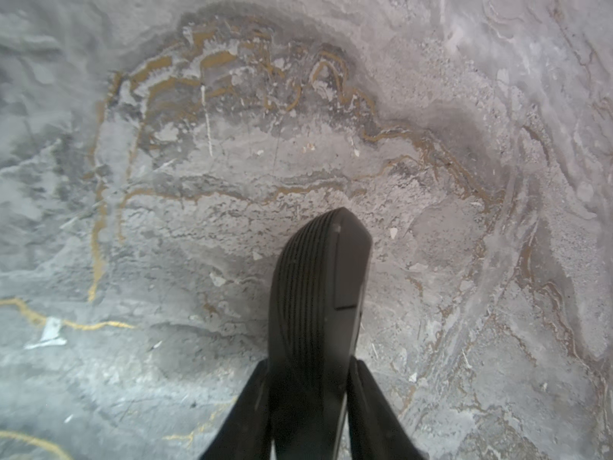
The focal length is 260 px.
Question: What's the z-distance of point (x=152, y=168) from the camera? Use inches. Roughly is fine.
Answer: 4 in

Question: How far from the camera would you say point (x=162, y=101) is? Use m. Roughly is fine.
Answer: 0.10 m

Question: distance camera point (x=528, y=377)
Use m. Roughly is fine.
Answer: 0.20 m

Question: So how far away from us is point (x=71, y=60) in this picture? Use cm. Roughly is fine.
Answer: 9 cm

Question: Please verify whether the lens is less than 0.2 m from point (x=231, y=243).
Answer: yes

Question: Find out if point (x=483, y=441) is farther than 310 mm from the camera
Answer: no

